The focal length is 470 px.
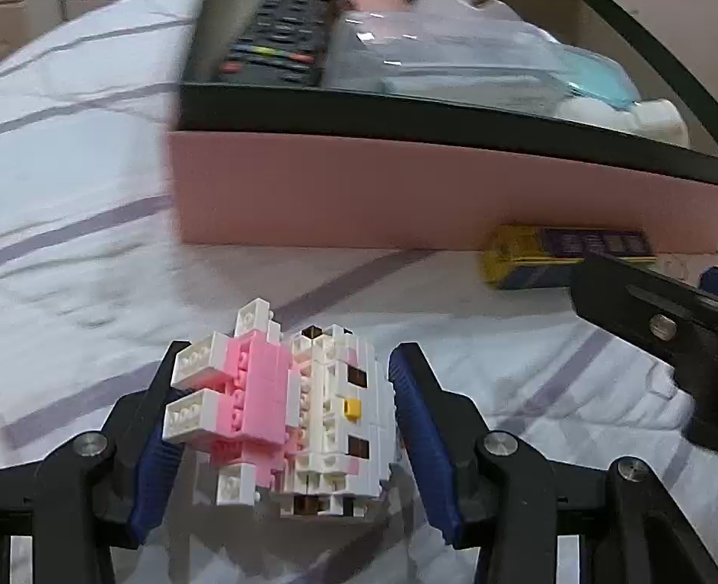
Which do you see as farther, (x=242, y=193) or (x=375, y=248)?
(x=375, y=248)

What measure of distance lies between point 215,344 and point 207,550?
0.055m

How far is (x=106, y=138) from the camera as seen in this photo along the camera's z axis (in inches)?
6.26

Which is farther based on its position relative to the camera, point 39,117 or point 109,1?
point 109,1

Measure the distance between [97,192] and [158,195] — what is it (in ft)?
0.076

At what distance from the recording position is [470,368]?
14.3cm

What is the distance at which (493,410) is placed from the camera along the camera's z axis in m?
0.136

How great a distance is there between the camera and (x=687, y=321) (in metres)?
0.085

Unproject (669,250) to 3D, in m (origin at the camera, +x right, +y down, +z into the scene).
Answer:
(0.157, -0.015, 0.197)

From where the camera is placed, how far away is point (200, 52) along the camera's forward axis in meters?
0.132

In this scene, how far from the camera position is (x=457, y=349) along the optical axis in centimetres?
14.5

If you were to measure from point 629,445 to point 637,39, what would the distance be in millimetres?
270

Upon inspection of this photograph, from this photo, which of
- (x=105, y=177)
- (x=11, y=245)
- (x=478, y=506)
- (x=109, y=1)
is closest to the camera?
(x=478, y=506)

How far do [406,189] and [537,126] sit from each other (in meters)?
0.045

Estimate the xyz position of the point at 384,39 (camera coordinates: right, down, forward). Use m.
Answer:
(0.010, -0.078, 0.132)

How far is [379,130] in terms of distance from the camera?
120 millimetres

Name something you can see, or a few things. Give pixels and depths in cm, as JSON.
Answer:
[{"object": "striped quilt", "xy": [12, 256], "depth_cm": 12.1}, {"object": "box", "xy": [454, 196], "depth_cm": 14.4}]

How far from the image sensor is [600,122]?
168 millimetres
